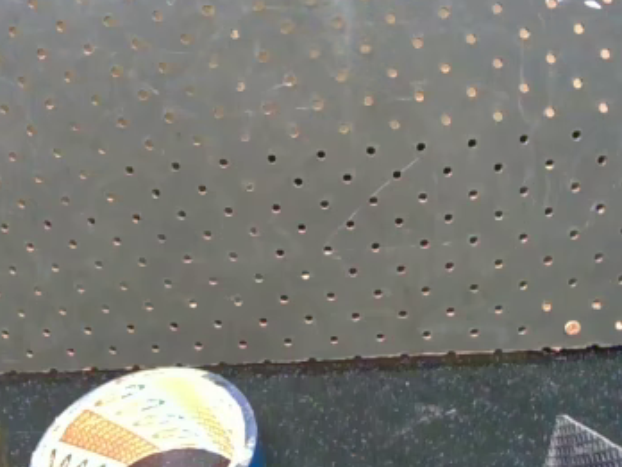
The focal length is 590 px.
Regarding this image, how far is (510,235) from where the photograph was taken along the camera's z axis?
12.33 inches

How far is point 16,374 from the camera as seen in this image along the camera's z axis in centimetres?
34.7

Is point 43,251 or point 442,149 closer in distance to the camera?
point 442,149

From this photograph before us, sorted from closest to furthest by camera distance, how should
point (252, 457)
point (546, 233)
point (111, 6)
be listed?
point (252, 457), point (111, 6), point (546, 233)

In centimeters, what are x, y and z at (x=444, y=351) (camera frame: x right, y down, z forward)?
(7.3, 6.6, 32.8)

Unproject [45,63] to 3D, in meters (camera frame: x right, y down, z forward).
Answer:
(-0.139, -0.089, 0.299)

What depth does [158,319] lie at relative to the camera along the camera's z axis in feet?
1.090

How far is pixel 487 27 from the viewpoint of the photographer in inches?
11.46

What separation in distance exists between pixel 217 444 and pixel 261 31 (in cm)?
20.4

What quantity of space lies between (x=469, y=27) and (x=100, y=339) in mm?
262

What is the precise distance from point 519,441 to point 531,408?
0.023m

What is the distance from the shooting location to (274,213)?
0.315 metres

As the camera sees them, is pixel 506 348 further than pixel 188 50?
Yes

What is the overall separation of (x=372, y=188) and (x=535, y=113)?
0.088m

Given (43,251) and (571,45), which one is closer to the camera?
(571,45)

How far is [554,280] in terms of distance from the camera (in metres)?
0.318

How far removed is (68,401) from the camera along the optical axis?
32.4 cm

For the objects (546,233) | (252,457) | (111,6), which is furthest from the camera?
(546,233)

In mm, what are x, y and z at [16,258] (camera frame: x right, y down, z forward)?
(-170, 14, 327)

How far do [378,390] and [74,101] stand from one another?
0.731 ft

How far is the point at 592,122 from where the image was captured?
0.299 metres

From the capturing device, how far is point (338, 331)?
1.081 ft

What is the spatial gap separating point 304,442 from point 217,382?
0.205 ft
